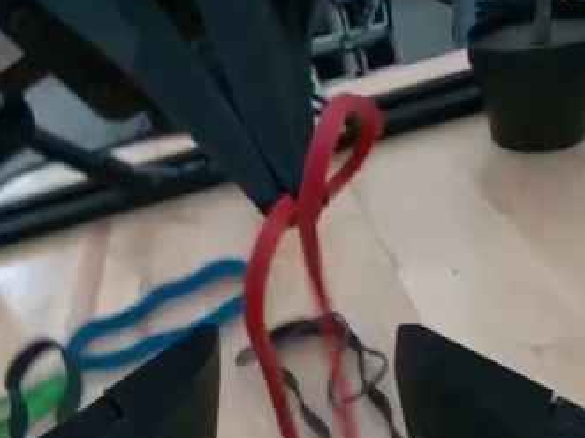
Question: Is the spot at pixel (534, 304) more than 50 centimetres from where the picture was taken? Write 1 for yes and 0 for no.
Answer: 0

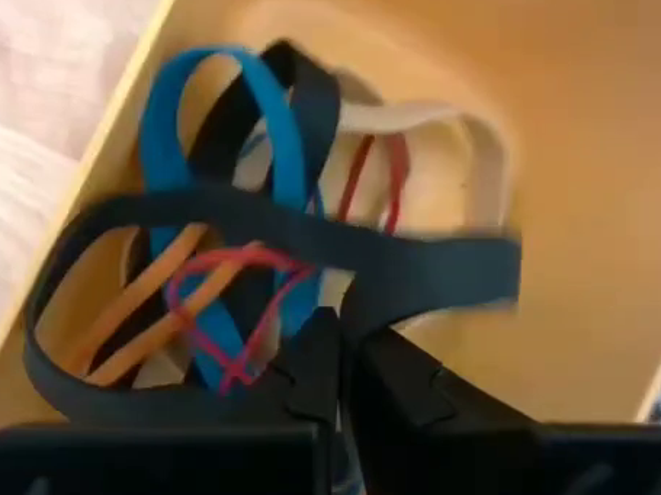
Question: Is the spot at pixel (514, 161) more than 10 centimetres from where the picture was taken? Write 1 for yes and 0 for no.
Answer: 1

